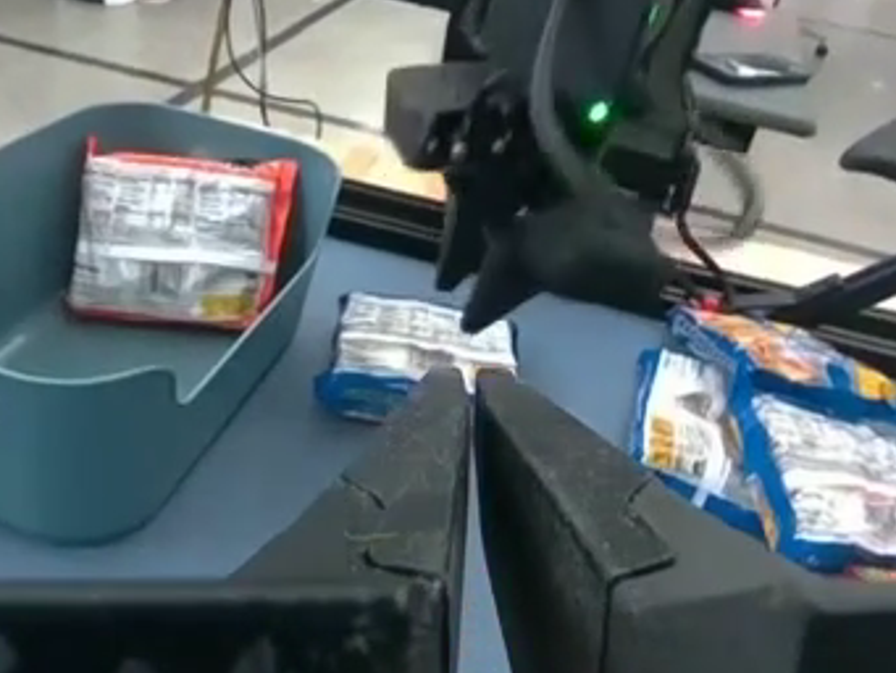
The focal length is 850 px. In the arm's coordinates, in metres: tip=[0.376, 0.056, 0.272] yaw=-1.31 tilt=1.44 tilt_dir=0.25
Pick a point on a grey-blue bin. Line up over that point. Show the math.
Grey-blue bin: at (51, 416)
Where the gripper would land: below the picture
Offset right in the picture ≈ -0.128 m
Offset up in the picture ≈ 0.186 m
Picture right, in the arm's axes = (cos(yaw), sin(yaw)) = (cos(-1.31), sin(-1.31)) = (0.258, -0.966)
Picture up, in the arm's axes = (-sin(yaw), cos(yaw)) = (0.966, 0.258)
Move = offset right × picture right + offset up × picture up = -0.128 × (0.258, -0.966) + 0.186 × (0.966, 0.258) = (0.147, 0.172) m
Goal = tip + move = (0.376, 0.056) + (0.147, 0.172) = (0.523, 0.228) m
Length of the move = √(0.147² + 0.172²) = 0.226 m
Lined up before the move (within 0.02 m)? 0.226 ≥ 0.02, so no
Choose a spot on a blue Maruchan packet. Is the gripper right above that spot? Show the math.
Blue Maruchan packet: at (400, 337)
Where the gripper would land: below the picture
Offset right in the picture ≈ 0.024 m
Offset up in the picture ≈ 0.365 m
Picture right, in the arm's axes = (cos(yaw), sin(yaw)) = (cos(-1.31), sin(-1.31)) = (0.258, -0.966)
Picture up, in the arm's axes = (-sin(yaw), cos(yaw)) = (0.966, 0.258)
Move = offset right × picture right + offset up × picture up = 0.024 × (0.258, -0.966) + 0.365 × (0.966, 0.258) = (0.359, 0.071) m
Goal = tip + move = (0.376, 0.056) + (0.359, 0.071) = (0.735, 0.127) m
Length of the move = √(0.359² + 0.071²) = 0.366 m
Lined up (within 0.02 m)? 0.366 ≥ 0.02, so no
